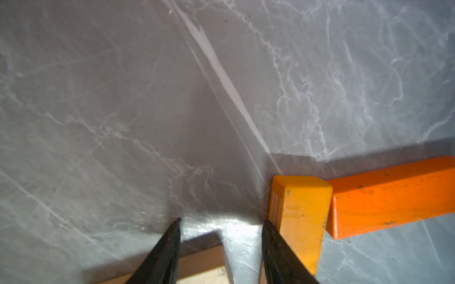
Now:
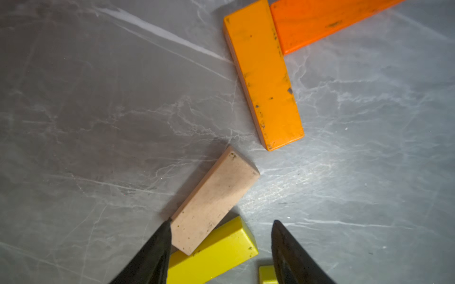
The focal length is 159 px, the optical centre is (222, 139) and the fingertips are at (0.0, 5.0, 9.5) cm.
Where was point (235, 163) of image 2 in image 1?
[219, 281]
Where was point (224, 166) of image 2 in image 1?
[205, 277]
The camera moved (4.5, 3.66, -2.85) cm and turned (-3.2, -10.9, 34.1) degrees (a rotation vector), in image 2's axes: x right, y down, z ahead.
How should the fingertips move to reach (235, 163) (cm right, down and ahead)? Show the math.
In image 1: (219, 281)
Lens distortion: small
With the camera's turn undone = (219, 281) rotated by (3.2, 10.9, -34.1) degrees = (327, 243)
Parallax in x = 327 - 235 = 92 px
Pixels from centre = 327 - 222 = 105 px
Depth = (focal length × move right - pixels from centre × move ahead) / parallax = (159 × 4.5 - 105 × (-2.85)) / 92 = (715.5 - (-299.25)) / 92 = 1014.75 / 92 = 11.0 cm
Right of the camera ≈ 0.9 cm
Down from the camera ≈ 1.5 cm
From the fingertips = (right, down, depth) - fingertips = (0.9, 1.5, 11.0) - (0.0, 5.0, 9.5) = (0.9, -3.5, 1.5) cm
If I closed now, would that point be between the fingertips? no
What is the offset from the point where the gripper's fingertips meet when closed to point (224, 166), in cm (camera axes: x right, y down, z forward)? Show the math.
In image 1: (205, 277)
Lens distortion: small
With the camera's turn undone = (205, 277) rotated by (3.2, 10.9, -34.1) degrees = (312, 246)
Parallax in x = 312 - 224 = 88 px
Pixels from centre = 312 - 222 = 90 px
Depth = (focal length × move right - pixels from centre × move ahead) / parallax = (159 × 4.5 - 90 × (-2.85)) / 88 = (715.5 - (-256.5)) / 88 = 972 / 88 = 11.0 cm
Right of the camera ≈ 0.2 cm
Down from the camera ≈ 1.7 cm
From the fingertips = (right, down, depth) - fingertips = (0.2, 1.7, 11.0) - (0.0, 5.0, 9.5) = (0.2, -3.3, 1.5) cm
If I closed now, would that point be between the fingertips? no
